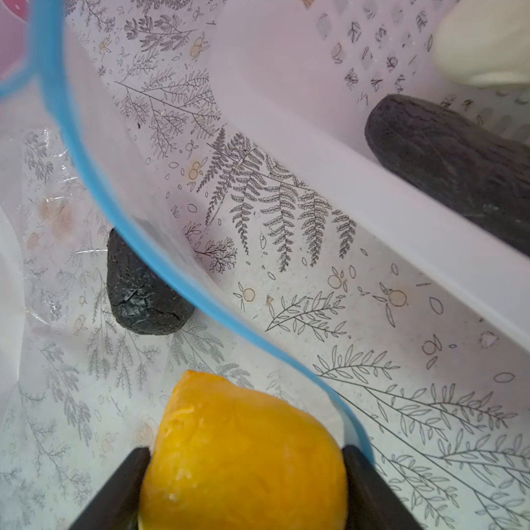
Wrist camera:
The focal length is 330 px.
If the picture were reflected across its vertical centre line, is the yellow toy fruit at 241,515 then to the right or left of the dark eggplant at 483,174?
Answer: right
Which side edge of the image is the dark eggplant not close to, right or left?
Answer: left
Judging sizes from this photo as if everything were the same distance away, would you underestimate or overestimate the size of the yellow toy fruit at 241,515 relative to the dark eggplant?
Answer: overestimate
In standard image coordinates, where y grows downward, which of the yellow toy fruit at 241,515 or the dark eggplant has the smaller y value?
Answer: the dark eggplant
